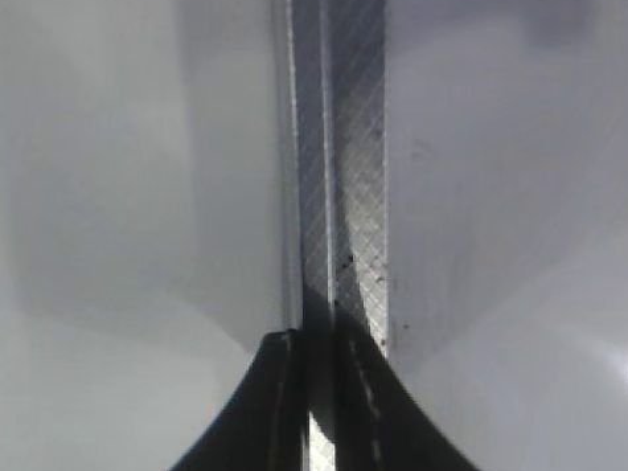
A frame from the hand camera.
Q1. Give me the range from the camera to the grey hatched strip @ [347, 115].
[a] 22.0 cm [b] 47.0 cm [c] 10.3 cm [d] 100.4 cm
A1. c

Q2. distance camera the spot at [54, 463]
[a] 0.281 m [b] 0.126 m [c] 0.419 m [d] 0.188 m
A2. b

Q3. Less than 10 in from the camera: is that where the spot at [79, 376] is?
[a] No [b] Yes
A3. b

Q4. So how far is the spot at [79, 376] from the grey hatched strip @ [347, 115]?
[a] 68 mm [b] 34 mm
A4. a

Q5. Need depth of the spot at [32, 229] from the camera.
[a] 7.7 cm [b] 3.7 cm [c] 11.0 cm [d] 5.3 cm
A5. c

